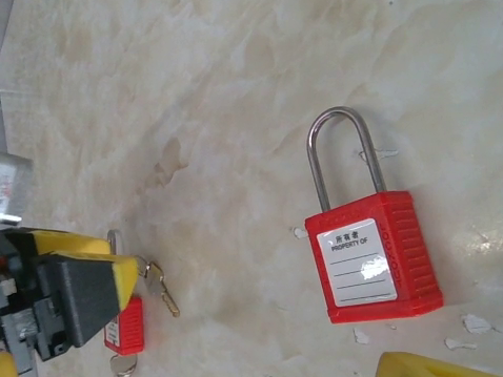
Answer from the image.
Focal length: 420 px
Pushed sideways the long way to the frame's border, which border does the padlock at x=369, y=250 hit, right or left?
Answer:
Left
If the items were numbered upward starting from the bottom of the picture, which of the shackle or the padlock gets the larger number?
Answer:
The shackle
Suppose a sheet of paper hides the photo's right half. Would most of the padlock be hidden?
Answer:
Yes
